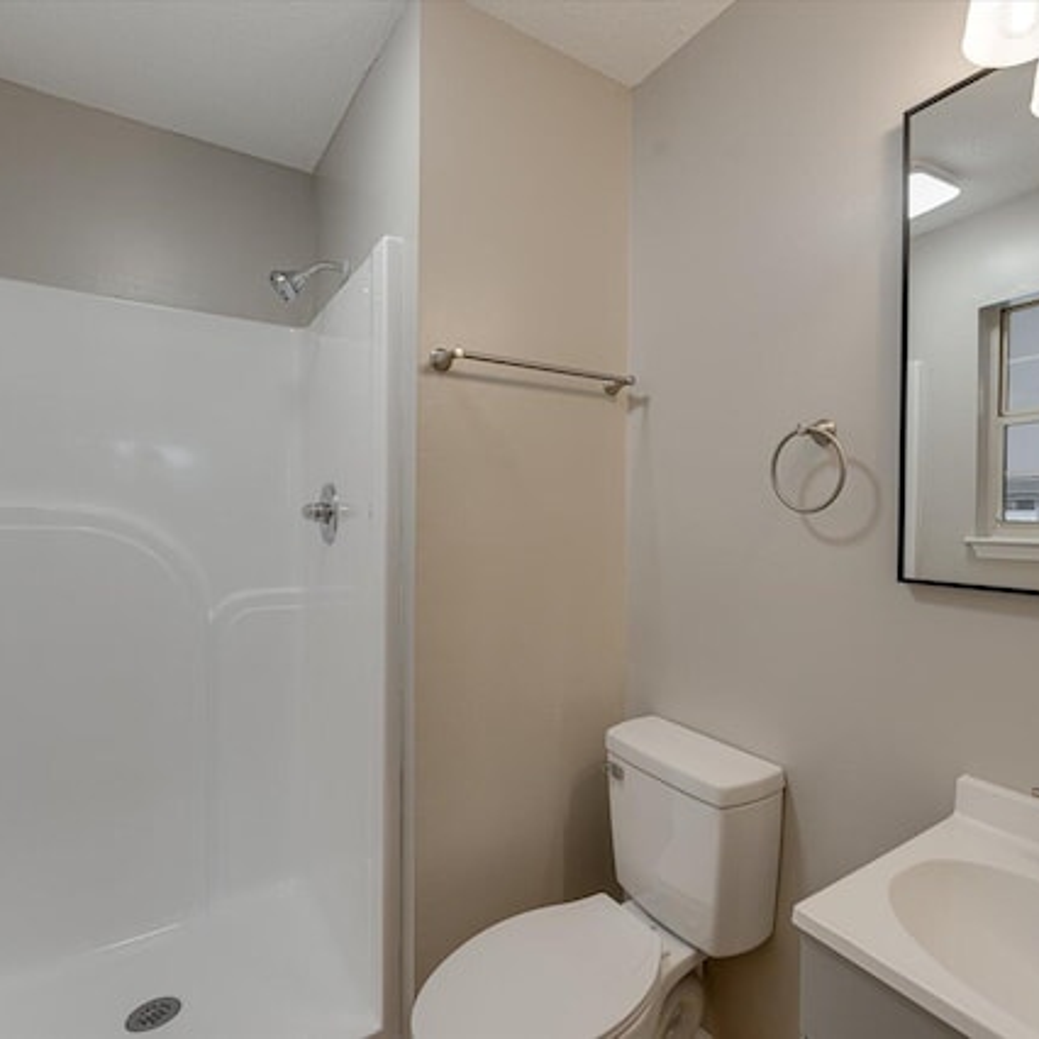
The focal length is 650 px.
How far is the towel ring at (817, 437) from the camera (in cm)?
123.5
